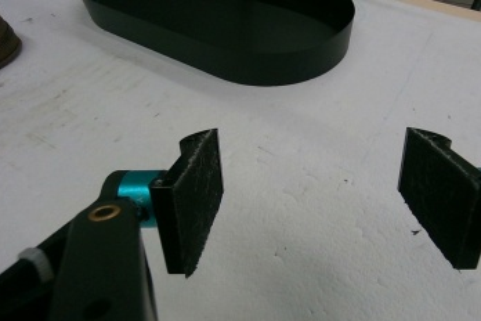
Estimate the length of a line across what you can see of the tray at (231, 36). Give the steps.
Real size ≈ 19.8 cm
Opposite edges: (133, 42), (349, 42)
Apparent size = 349 - 133 = 216 px
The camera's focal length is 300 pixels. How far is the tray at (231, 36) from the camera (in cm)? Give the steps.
Depth = focal length × real size / apparent size = 300 × 19.8 / 216 = 27.5 cm
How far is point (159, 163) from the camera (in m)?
0.192
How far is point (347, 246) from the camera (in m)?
0.158
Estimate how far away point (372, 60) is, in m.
0.266
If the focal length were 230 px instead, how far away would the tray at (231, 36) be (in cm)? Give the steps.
Depth = focal length × real size / apparent size = 230 × 19.8 / 216 = 21.1 cm
